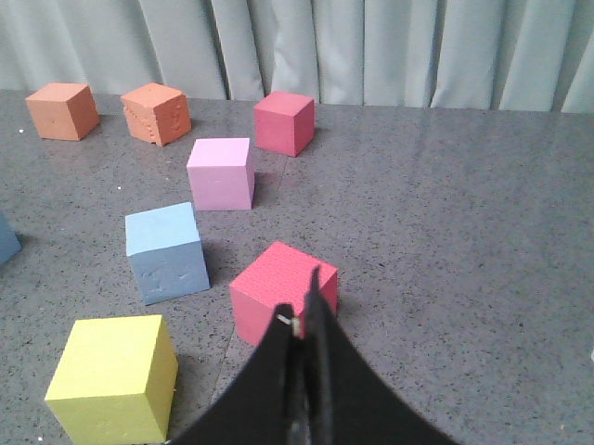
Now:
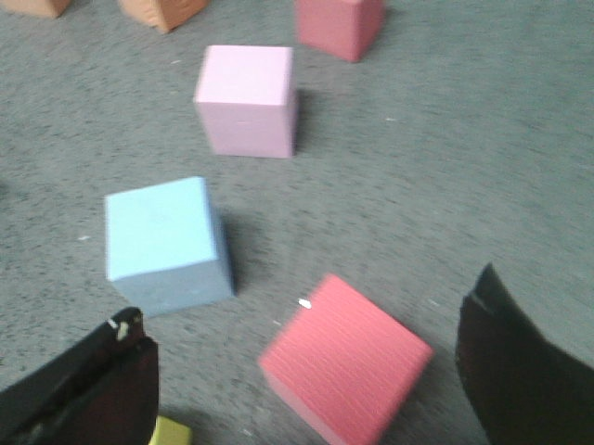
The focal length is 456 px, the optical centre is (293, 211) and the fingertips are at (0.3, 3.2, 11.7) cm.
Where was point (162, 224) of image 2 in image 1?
[164, 226]
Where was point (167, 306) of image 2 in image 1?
[161, 292]
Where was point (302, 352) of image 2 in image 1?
[256, 278]
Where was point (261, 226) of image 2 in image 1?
[229, 248]
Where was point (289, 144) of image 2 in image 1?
[250, 199]
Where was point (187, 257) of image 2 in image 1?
[182, 241]
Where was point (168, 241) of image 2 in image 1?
[168, 234]
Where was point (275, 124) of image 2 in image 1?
[241, 181]
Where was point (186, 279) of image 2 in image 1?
[178, 260]
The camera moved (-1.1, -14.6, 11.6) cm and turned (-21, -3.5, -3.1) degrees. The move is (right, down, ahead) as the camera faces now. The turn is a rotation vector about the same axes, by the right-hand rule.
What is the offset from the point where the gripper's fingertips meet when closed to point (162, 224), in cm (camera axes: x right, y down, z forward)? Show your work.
Same point in image 1: (164, 226)
Lens distortion: small
Corrected for the turn = (164, 226) rotated by (21, 3.5, 3.1) degrees = (191, 47)
Shift in y = 47 - 224 = -177 px
Pixels from centre = 47 - 211 = -164 px
Depth = (focal length * move down - pixels from centre * move ahead) / shift = (456 * (-14.6) - (-164) * 11.6) / (-177) = (-6657.6 - (-1902.4)) / (-177) = -4755.2 / (-177) = 26.9 cm
Right of the camera = (x - centre x) * depth / focal length = (162 - 293) * 26.9 / 456 = -7.7 cm
Down from the camera = (y - centre y) * depth / focal length = (224 - 211) * 26.9 / 456 = 0.8 cm
Offset = (right, down, depth) - fingertips = (-7.7, 0.8, 26.9) - (0.3, 3.2, 11.7) = (-8.0, -2.4, 15.2) cm
Is that point where the fingertips would close? no
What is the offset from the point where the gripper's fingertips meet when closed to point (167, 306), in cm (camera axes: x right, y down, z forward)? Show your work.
Same point in image 1: (161, 292)
Lens distortion: small
Corrected for the turn = (161, 292) rotated by (21, 3.5, 3.1) degrees = (191, 117)
Shift in y = 117 - 306 = -189 px
Pixels from centre = 117 - 211 = -94 px
Depth = (focal length * move down - pixels from centre * move ahead) / shift = (456 * (-14.6) - (-94) * 11.6) / (-189) = (-6657.6 - (-1090.4)) / (-189) = -5567.2 / (-189) = 29.5 cm
Right of the camera = (x - centre x) * depth / focal length = (167 - 293) * 29.5 / 456 = -8.2 cm
Down from the camera = (y - centre y) * depth / focal length = (306 - 211) * 29.5 / 456 = 6.1 cm
Offset = (right, down, depth) - fingertips = (-8.2, 6.1, 29.5) - (0.3, 3.2, 11.7) = (-8.5, 2.9, 17.8) cm
Is that point where the fingertips would close? no
